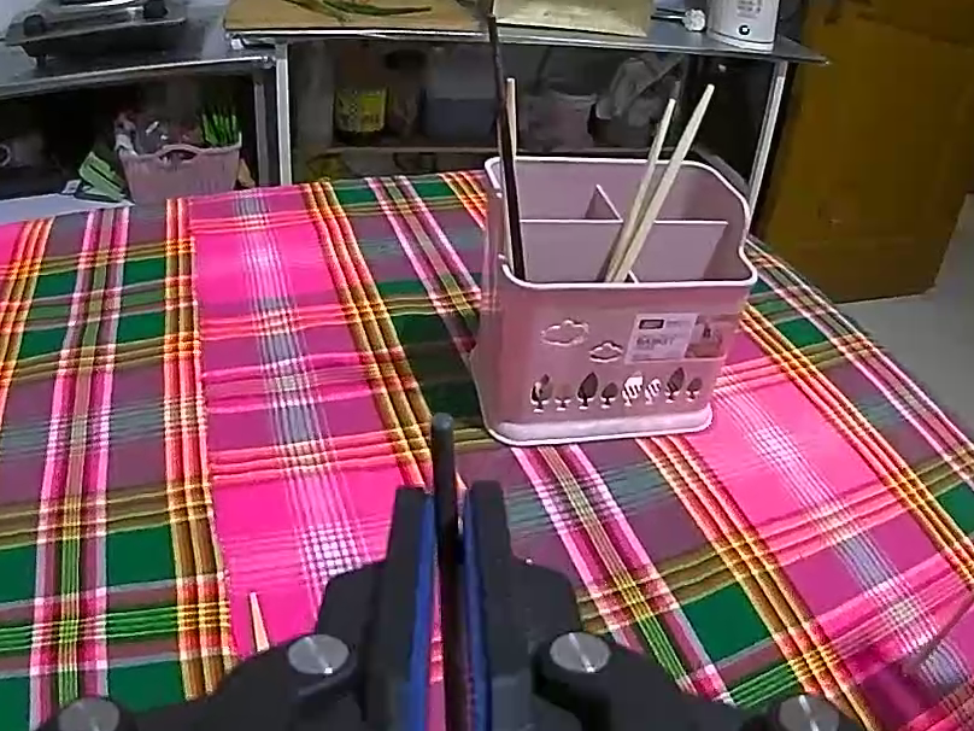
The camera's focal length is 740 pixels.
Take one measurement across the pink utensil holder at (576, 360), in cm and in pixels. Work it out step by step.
Physical size ≈ 17.0 cm
Edges: (612, 159), (612, 437)
Size in the image = 437 - 159 = 278 px
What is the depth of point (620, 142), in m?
1.713
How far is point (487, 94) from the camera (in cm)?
162.3
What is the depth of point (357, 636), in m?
0.083
